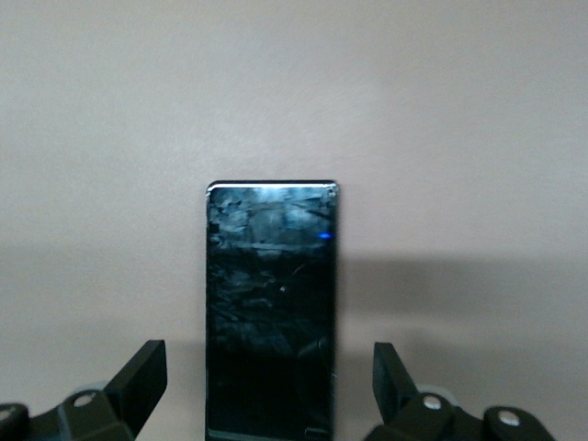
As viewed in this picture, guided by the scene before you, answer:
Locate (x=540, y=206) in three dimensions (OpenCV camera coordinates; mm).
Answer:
(133, -8, 192)

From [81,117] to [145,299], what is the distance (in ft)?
0.392

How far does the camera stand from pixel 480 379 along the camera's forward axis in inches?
7.73

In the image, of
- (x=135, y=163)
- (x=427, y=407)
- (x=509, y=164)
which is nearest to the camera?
(x=427, y=407)

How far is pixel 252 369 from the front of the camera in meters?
0.200

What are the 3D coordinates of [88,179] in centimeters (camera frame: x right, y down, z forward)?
(-12.8, -2.6, 21.8)

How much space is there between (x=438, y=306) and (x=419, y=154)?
85 millimetres

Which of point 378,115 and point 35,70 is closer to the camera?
point 378,115

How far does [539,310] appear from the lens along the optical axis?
0.632ft

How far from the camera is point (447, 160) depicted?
19.6 cm

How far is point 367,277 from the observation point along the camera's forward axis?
201mm

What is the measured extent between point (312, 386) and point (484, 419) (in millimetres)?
112

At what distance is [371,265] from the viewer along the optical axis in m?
0.201

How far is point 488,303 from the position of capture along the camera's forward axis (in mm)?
195

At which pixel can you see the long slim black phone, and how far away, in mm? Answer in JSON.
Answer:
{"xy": [271, 304], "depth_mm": 198}

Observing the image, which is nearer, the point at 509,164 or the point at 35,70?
the point at 509,164

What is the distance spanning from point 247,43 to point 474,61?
0.420 ft

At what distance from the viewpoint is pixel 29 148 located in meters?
0.221
